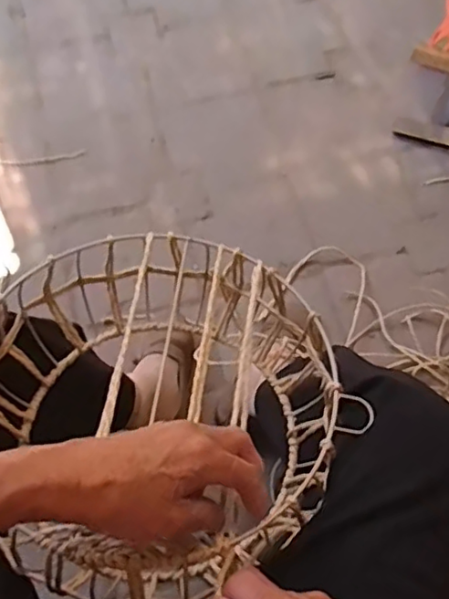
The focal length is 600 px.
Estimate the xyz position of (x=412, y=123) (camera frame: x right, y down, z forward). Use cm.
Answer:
(35.5, -32.8, 113.6)

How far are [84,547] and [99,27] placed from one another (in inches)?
46.07

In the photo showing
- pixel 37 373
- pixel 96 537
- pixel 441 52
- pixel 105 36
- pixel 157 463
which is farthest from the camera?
pixel 105 36

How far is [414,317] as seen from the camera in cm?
97.0

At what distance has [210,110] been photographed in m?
1.20

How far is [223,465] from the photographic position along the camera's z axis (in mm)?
358

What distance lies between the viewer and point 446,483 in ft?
1.31

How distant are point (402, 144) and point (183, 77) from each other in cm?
44.9

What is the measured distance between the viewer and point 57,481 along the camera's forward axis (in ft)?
1.02

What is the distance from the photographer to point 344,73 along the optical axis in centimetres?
123.1

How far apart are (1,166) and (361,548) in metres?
0.98

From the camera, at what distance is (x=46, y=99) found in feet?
3.95

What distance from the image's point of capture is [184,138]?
3.828 feet

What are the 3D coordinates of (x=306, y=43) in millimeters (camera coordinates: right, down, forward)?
(170, -520, 1271)

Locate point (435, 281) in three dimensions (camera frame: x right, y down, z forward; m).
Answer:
(0.360, -0.030, 1.004)

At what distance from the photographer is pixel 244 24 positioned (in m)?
1.30

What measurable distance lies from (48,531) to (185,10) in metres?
1.21

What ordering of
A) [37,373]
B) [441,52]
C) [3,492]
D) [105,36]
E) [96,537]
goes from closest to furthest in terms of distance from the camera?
[3,492] < [96,537] < [37,373] < [441,52] < [105,36]

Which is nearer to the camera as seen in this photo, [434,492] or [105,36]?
[434,492]

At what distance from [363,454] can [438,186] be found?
2.596 feet

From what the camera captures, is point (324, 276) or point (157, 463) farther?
point (324, 276)

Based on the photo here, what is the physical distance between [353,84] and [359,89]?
0.02m
